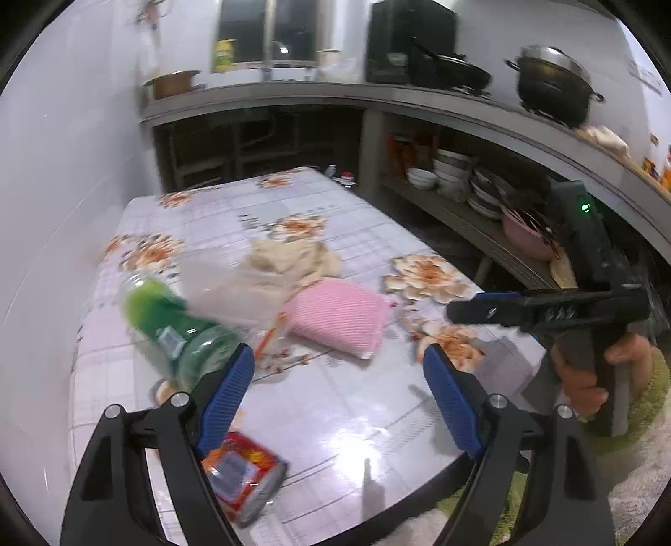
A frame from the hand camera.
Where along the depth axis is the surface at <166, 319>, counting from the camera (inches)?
around 7.2 in

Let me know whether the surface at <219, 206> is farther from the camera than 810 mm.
no

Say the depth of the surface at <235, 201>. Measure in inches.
around 21.4 in

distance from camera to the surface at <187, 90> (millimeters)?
around 779 mm

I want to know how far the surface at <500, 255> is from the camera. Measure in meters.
around 0.699 m

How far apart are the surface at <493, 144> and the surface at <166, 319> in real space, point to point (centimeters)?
around 136.2 cm

